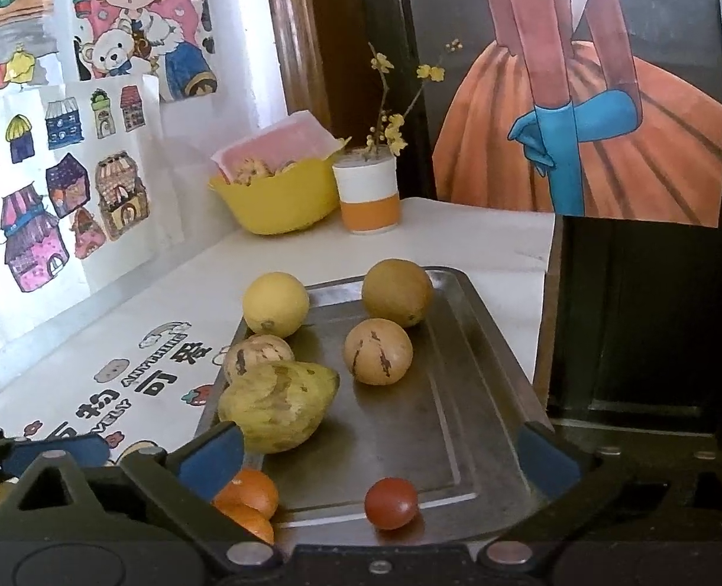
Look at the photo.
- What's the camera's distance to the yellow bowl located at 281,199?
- 56.9 centimeters.
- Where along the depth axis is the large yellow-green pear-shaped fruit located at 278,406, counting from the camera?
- 22.2 centimeters.
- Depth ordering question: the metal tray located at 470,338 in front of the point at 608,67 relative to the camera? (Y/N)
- Y.
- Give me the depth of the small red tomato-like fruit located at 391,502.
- 17.7 centimeters.
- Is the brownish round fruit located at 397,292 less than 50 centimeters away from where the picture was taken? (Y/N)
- Y.
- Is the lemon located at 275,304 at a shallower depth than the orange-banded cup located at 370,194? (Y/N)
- Y.
